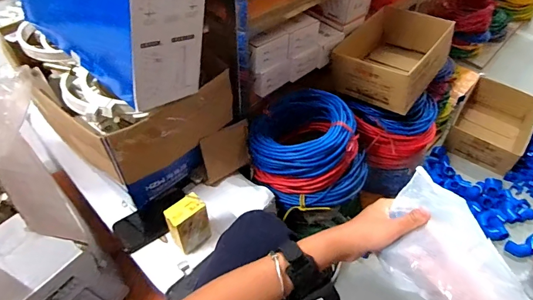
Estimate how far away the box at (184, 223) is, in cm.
68.9
